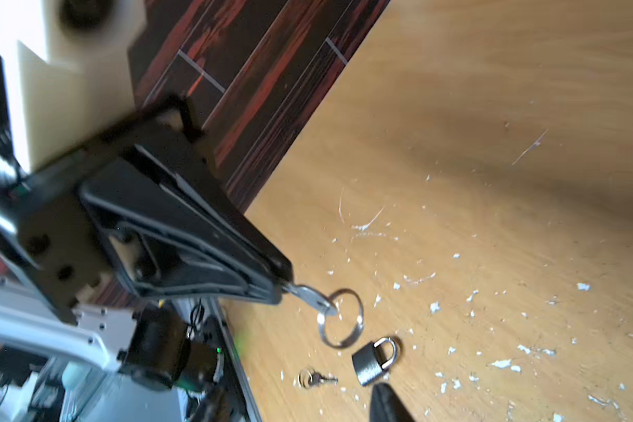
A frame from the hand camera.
Please report the left/right offset of the thin metal key located at (309, 378) from the gripper. Should be 2.0 centimetres right.
Should the TCP slide left or right to align with the dark padlock located at (372, 365)? Right.
Along the gripper's axis, how far is the dark padlock located at (372, 365) ahead of the jaws? The dark padlock located at (372, 365): 17.9 centimetres.
